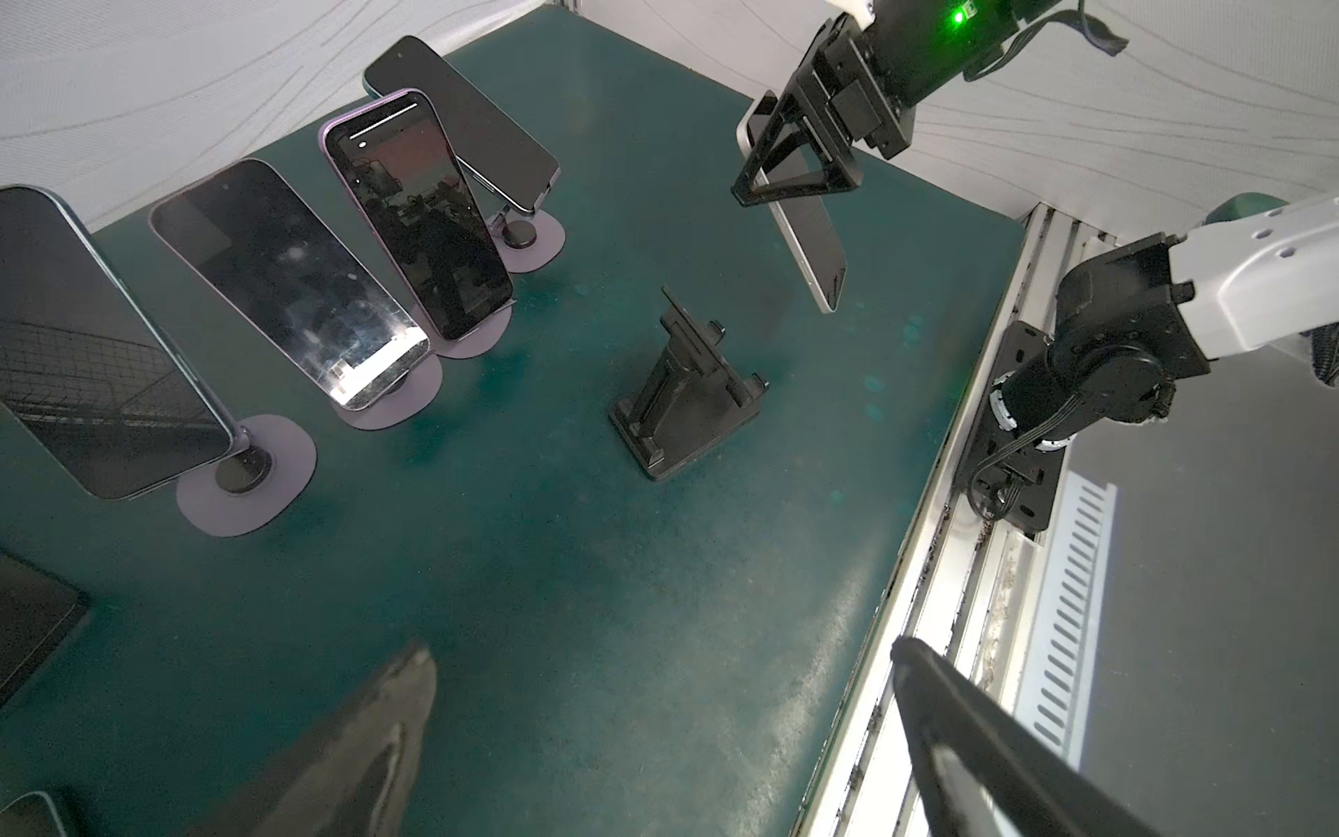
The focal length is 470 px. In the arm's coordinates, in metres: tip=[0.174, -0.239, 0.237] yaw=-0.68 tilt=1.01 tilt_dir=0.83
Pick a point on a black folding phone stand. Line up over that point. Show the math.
Black folding phone stand: at (694, 402)
Going straight down, the gripper lands at: (624, 696)
Offset right in the picture ≈ 0.053 m
Offset up in the picture ≈ 0.198 m
Picture right, in the arm's axes = (cos(yaw), sin(yaw)) = (cos(-0.68), sin(-0.68)) = (0.778, -0.629)
Picture up, in the arm's axes = (-sin(yaw), cos(yaw)) = (0.629, 0.778)
Move = offset right * picture right + offset up * picture up = 0.053 * (0.778, -0.629) + 0.198 * (0.629, 0.778) = (0.166, 0.121) m
Goal = tip + move = (0.174, -0.239) + (0.166, 0.121) = (0.340, -0.118) m
Distance to move = sqrt(0.166^2 + 0.121^2) = 0.205 m
Lined up already (within 0.02 m)? 0.205 >= 0.02, so no
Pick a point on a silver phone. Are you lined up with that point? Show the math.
Silver phone: at (802, 216)
Going straight down, the gripper lands at: (624, 696)
Offset right in the picture ≈ 0.123 m
Offset up in the picture ≈ 0.290 m
Picture right, in the arm's axes = (cos(yaw), sin(yaw)) = (cos(-0.68), sin(-0.68)) = (0.778, -0.629)
Picture up, in the arm's axes = (-sin(yaw), cos(yaw)) = (0.629, 0.778)
Move = offset right * picture right + offset up * picture up = 0.123 * (0.778, -0.629) + 0.290 * (0.629, 0.778) = (0.278, 0.148) m
Goal = tip + move = (0.174, -0.239) + (0.278, 0.148) = (0.452, -0.091) m
Distance to move = sqrt(0.278^2 + 0.148^2) = 0.315 m
Lined up (within 0.02 m)? 0.315 >= 0.02, so no
